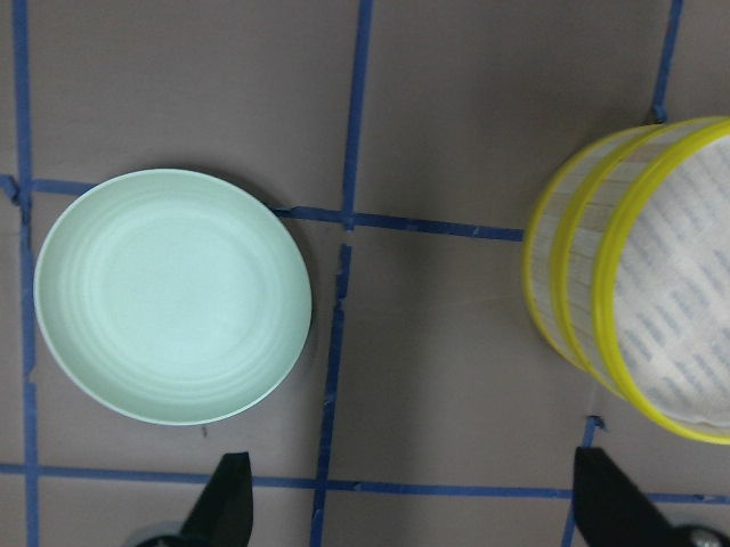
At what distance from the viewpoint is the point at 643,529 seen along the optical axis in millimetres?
112

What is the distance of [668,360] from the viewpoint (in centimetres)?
38.2

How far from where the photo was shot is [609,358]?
343mm

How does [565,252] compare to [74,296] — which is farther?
[74,296]

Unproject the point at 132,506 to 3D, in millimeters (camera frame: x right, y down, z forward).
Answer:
(-204, 201, 459)

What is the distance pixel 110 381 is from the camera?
41.8cm

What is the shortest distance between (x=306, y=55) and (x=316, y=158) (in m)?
0.077

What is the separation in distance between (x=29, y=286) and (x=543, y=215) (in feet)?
1.347

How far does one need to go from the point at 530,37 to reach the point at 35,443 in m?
0.521

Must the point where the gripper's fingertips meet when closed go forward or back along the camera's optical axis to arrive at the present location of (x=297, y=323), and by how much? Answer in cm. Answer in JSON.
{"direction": "forward", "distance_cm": 26.0}

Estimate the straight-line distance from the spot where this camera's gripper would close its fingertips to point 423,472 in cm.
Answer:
34.6

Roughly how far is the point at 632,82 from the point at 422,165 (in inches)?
7.27

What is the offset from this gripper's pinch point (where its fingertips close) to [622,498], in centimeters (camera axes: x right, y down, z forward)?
(4.6, -0.6, -3.9)

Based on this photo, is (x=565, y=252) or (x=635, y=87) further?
(x=635, y=87)

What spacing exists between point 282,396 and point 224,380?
0.051 m

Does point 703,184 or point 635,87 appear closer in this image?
point 703,184

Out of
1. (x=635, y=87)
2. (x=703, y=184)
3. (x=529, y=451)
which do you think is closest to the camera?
(x=703, y=184)

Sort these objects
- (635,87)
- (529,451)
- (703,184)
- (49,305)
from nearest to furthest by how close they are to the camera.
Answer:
(703,184) < (49,305) < (635,87) < (529,451)

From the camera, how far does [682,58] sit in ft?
1.411

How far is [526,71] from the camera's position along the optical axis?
0.419m

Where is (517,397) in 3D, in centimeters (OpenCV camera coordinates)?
(13.4, 10.9, 47.6)

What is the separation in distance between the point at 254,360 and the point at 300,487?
12.9 cm

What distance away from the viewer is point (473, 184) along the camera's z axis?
1.421ft

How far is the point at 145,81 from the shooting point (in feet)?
1.286

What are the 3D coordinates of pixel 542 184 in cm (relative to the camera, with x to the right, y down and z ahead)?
(14.5, -7.6, 43.9)

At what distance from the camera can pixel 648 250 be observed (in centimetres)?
36.1

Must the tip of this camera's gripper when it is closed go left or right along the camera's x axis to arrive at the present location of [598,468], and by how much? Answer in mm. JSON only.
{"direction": "right", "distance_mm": 46}
